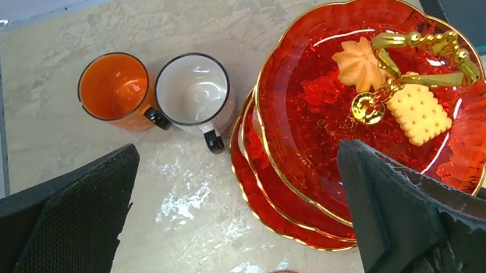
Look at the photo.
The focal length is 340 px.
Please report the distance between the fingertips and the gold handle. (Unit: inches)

6.3 inches

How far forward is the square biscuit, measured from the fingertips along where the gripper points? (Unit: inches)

2.4 inches

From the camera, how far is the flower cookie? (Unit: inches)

9.4 inches

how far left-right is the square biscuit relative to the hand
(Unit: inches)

4.6 inches right

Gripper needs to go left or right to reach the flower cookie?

right

